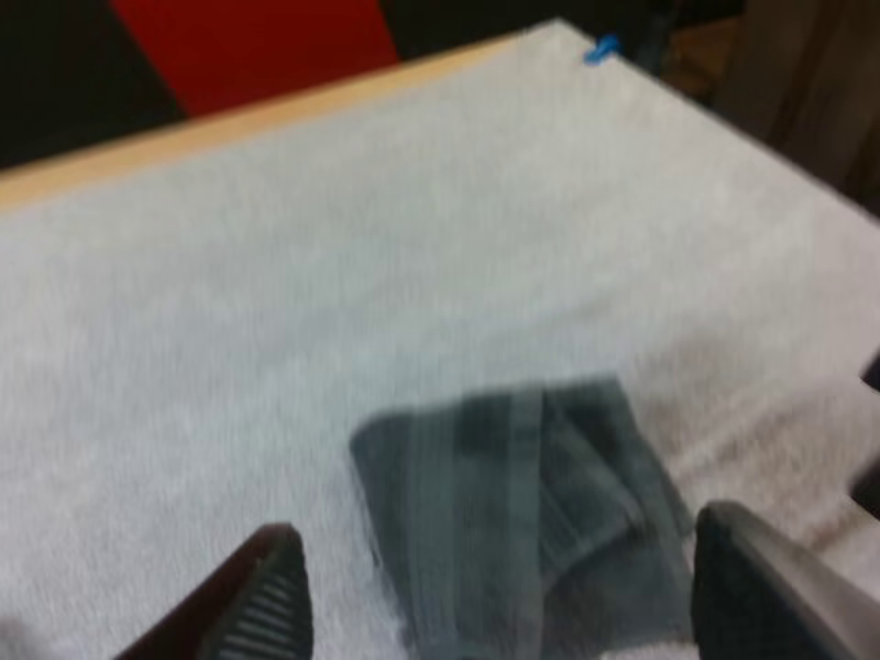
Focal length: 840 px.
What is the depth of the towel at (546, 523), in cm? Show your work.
Actual size ≈ 15.5 cm
Edge pixels: (378, 557), (680, 497)
Apparent size = √((680 - 378)² + (557 - 497)²) = 308 px
Distance from the camera = focal length × actual size / apparent size = 840 × 15.5 / 308 = 42.3 cm
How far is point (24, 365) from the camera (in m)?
0.429
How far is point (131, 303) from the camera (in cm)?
46.1
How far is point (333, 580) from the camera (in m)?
0.396
